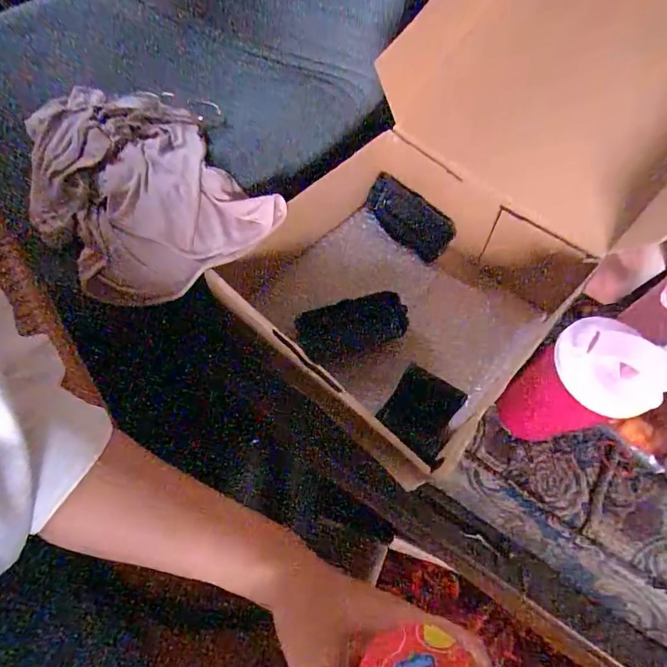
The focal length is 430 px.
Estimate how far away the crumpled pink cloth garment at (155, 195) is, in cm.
42.0
